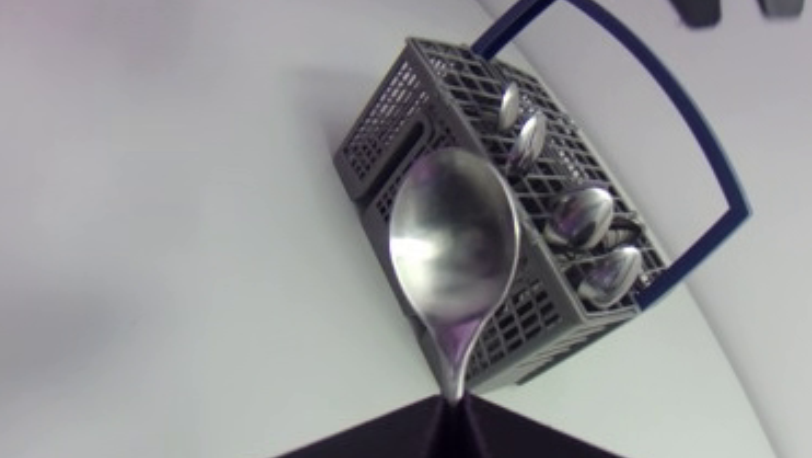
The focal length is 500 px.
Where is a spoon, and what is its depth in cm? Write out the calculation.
Position in the image: (451, 235)
Endpoints: (397, 276), (513, 276)
Size in pixels = 513 - 397 = 116 px
Real size: about 2.6 cm
Depth = focal length * real size / size in pixels = 500 * 2.6 / 116 = 11.2 cm
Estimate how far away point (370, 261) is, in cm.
34.4
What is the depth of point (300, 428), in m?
0.246
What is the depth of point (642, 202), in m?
0.745
